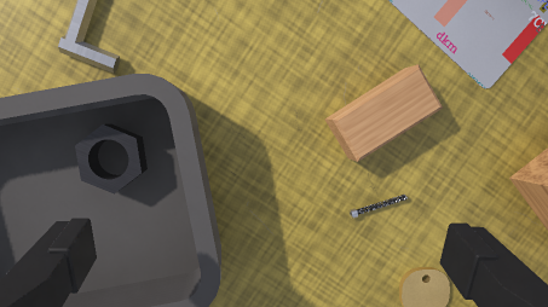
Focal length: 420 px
The side offset from the fingertips to the nut at (93, 164) works out to 2.9in left.
The TCP must translate sideways to align with the bolt at (376, 206), by 2.1in right.
Looking down the gripper's axis, the fingertips are behind the key at (424, 299) by 2.0in.
The gap between the jaw tips and the tray at (42, 186) is about 4.6in.
The Euclidean distance from the gripper fingertips to the block at (384, 113) is 3.3in.
The forward offset of the bolt at (376, 206) from the gripper's fingertips along the gripper's pointing direction is 2.5in.
Aiming the tool tip at the key at (424, 299) without moving forward requires 3.1in right and 2.6in down.
